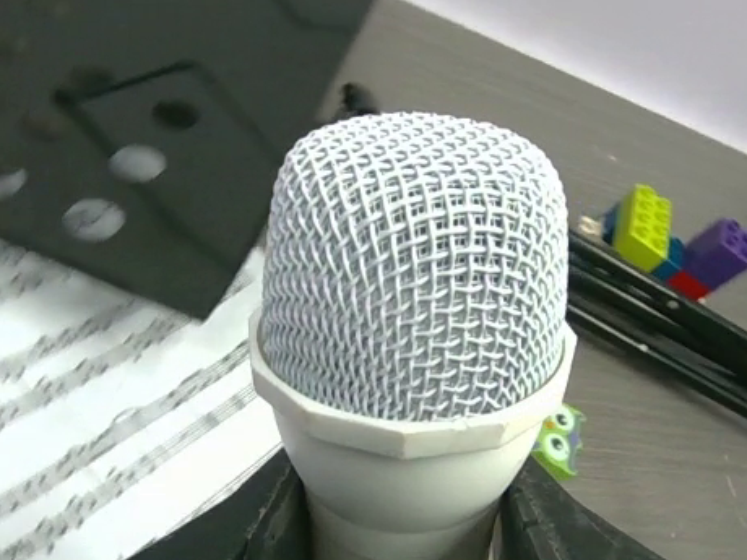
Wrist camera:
quick depth q: does the white microphone located at (410,335) need to go farther from the cam or closer to the cam to get to the yellow-green toy block located at (643,210)?
=> farther
Judging by the photo, is the yellow-green toy block located at (643,210) more to the left or more to the right than the white microphone located at (410,335)?
=> right
If someone slid the white microphone located at (410,335) over to the yellow-green toy block located at (643,210), would it travel up or down in the frame?
=> up
Does the yellow-green toy block located at (643,210) measure narrower than 20mm? Write 1 for yes and 0 for no.
=> 0
